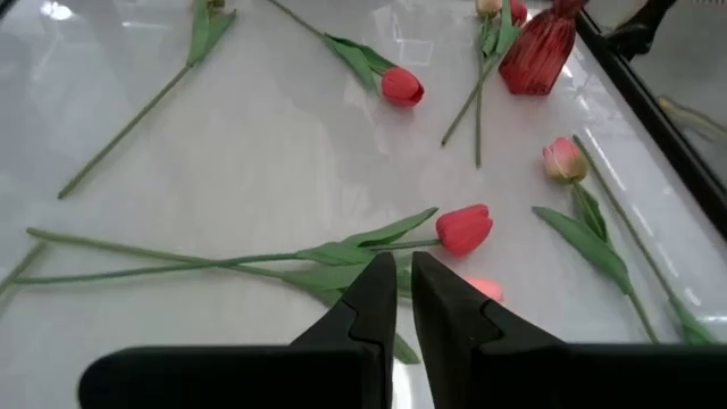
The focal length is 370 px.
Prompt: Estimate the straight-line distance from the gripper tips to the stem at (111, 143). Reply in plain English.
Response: The distance from the fingertips to the stem at (111, 143) is 33.2 cm.

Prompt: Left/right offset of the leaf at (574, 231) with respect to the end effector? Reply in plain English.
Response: Measured left/right from the fingertips, the leaf at (574, 231) sits 17.0 cm right.

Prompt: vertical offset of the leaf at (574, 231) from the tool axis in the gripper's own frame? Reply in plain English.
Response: In the gripper's frame, the vertical correction needed to align with the leaf at (574, 231) is 7.9 cm down.

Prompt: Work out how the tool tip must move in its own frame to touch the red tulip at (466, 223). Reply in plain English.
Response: Using the gripper's own axes, the move from the fingertips to the red tulip at (466, 223) is 6.4 cm right, 5.6 cm down and 16.6 cm forward.

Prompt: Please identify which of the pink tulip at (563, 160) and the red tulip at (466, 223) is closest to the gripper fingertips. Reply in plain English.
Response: In the comparison of the pink tulip at (563, 160) and the red tulip at (466, 223), the gripper's nearest is the red tulip.

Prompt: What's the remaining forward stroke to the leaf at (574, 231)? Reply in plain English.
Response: The approach-axis offset between the TCP and the leaf at (574, 231) is 20.0 cm.

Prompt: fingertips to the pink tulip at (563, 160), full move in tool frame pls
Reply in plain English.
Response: The hand-frame displacement from the fingertips to the pink tulip at (563, 160) is 17.4 cm right, 2.6 cm down and 24.6 cm forward.

